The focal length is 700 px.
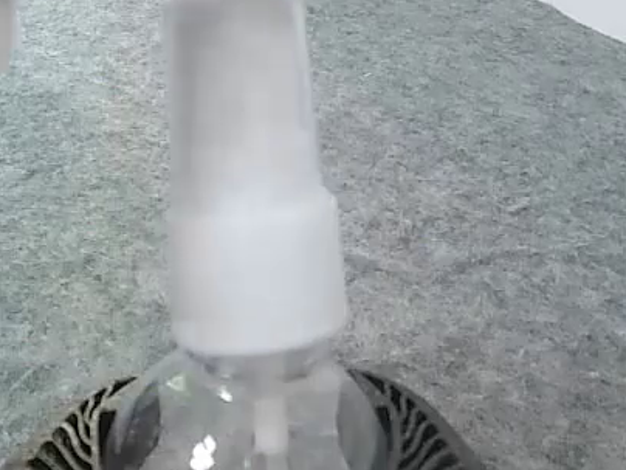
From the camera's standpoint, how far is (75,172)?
0.384 metres

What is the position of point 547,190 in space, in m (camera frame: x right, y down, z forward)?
(0.137, -0.026, 0.416)

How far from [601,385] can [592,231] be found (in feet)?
0.345

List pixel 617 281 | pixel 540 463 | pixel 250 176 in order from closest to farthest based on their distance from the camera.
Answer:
pixel 250 176
pixel 540 463
pixel 617 281

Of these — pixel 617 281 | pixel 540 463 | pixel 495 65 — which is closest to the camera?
pixel 540 463

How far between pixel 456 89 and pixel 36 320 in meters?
0.317

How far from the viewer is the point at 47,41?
1.569 feet

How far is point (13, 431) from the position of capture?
0.874 ft

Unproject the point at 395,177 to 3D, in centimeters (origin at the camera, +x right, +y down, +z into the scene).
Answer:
(4.8, -3.3, 41.1)

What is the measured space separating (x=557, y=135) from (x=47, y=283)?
32.3cm

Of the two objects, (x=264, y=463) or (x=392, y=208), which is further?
(x=392, y=208)

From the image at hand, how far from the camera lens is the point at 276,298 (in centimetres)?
10.4

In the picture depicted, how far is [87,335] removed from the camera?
306 mm

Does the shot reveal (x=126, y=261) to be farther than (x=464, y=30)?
No

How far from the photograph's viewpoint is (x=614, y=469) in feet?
0.952

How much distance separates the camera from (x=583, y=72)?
0.519 meters

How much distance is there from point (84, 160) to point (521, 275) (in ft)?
0.809

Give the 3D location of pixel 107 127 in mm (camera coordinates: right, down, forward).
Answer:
(-123, -64, 415)

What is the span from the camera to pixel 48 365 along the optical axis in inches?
11.52

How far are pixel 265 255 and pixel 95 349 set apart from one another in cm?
22.2

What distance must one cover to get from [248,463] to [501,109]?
0.408m

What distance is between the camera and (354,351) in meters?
0.317

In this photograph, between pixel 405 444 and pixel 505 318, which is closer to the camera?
pixel 405 444
